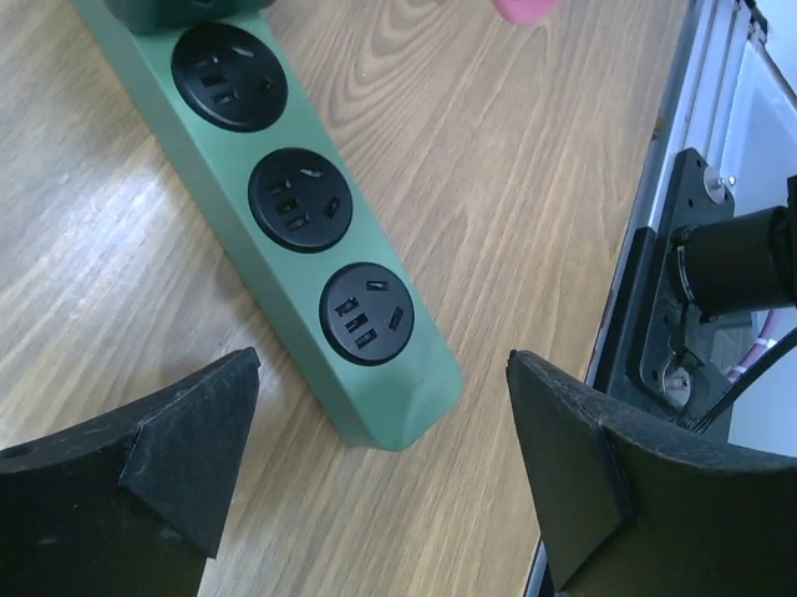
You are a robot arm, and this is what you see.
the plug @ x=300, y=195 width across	3.5 cm
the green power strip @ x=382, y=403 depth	16.9 cm
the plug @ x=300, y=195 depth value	16.2 cm
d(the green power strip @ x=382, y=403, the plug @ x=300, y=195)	7.6 cm
